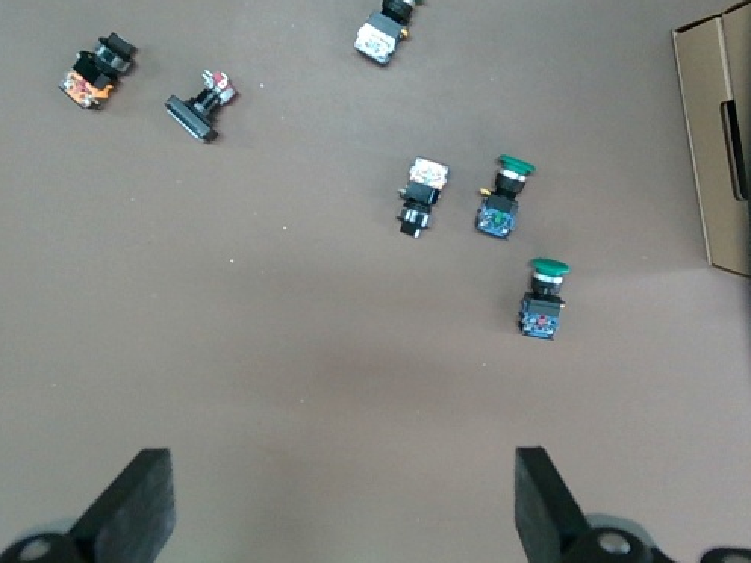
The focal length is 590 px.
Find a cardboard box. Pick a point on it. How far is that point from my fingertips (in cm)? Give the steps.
Where the fingertips would meet: at (343, 467), depth ≈ 16.4 cm
Cardboard box: at (716, 46), depth ≈ 50.8 cm
Ahead = object depth - fingertip depth = 50.8 - 16.4 = 34.4 cm
Right of the fingertips ≈ 30.3 cm
Down from the fingertips ≈ -24.1 cm
Total distance = sqrt(ahead^2 + right^2 + down^2) = sqrt(34.4^2 + 30.3^2 + (-24.1)^2) = 51.8 cm
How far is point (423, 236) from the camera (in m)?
0.61
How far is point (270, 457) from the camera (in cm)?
65.6
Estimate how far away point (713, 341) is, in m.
0.62
